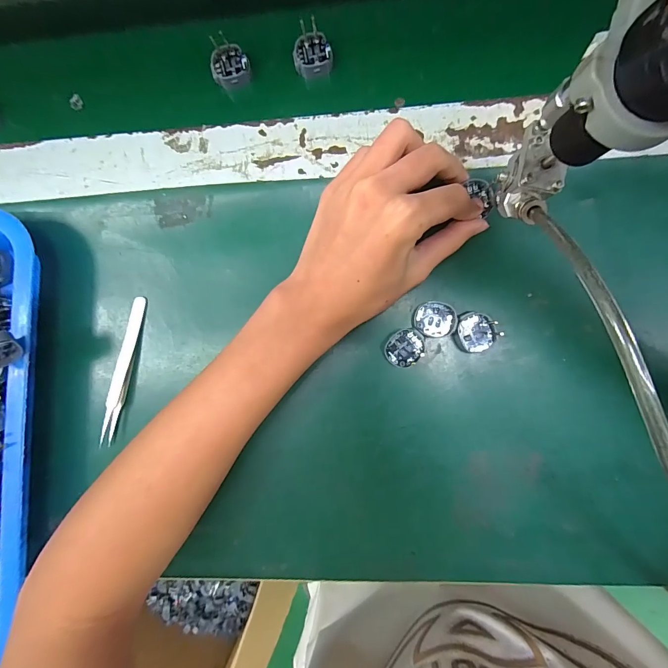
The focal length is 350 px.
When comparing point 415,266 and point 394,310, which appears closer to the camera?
point 415,266

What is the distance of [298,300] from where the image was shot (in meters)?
0.221

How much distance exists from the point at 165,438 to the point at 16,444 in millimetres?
118

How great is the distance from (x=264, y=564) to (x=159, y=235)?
0.850 feet

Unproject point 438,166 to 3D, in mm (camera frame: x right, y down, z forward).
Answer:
(61, -97, 203)

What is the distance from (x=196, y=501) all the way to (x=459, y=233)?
0.243 metres

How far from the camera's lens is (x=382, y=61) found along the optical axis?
0.917 ft

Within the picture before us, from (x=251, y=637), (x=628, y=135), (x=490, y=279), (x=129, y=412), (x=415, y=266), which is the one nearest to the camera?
(x=628, y=135)

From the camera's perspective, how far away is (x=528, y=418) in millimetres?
243

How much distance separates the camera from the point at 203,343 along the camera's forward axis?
0.265m

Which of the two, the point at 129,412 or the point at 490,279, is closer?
the point at 490,279

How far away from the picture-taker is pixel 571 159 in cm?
14.2

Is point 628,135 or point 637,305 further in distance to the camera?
point 637,305

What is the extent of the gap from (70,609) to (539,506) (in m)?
0.296

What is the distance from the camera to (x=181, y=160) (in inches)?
10.47

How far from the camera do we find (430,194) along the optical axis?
0.610ft

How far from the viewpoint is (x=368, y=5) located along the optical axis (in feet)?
0.855

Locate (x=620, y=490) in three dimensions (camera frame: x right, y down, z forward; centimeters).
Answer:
(19.7, 10.7, 23.9)

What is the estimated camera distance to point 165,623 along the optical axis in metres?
0.890

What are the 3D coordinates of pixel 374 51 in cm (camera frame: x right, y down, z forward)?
(3.2, -22.3, 27.6)

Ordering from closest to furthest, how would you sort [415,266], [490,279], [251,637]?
[415,266]
[490,279]
[251,637]

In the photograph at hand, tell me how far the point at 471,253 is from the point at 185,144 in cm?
22.8

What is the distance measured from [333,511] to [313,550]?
33 millimetres
